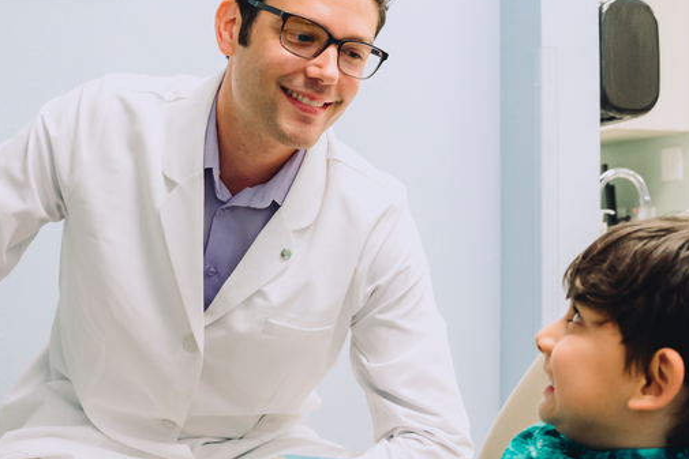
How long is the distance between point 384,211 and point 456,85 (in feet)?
2.35

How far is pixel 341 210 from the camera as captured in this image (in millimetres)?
1394

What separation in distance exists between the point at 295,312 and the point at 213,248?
158mm

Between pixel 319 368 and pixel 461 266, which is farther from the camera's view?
pixel 461 266

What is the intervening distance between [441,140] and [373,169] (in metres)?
0.52

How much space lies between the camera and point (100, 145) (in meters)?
1.36

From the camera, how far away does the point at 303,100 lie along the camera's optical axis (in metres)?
1.29

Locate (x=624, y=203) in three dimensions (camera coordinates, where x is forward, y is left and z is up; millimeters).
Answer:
(4030, -1221, 112)

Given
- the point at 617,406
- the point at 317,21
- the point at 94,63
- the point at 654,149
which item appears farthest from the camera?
the point at 654,149

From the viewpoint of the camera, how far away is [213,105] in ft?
4.61

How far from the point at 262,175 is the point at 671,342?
0.75 meters

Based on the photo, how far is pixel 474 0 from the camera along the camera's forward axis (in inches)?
81.2

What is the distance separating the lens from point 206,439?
1.34 metres

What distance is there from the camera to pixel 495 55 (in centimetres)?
208

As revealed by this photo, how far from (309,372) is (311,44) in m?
0.50

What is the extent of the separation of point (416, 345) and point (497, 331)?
2.51 feet

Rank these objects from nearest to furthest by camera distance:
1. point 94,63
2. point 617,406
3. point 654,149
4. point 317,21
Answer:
point 617,406
point 317,21
point 94,63
point 654,149

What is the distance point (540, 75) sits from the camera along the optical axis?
6.49ft

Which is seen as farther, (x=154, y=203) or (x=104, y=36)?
(x=104, y=36)

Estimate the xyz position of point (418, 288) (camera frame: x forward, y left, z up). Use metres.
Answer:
(1.40, -0.11, -0.09)

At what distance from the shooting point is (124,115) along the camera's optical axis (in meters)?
1.39

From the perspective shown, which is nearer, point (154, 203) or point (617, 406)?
point (617, 406)

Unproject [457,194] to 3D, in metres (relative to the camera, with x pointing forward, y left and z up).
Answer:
(2.04, -0.25, 0.08)
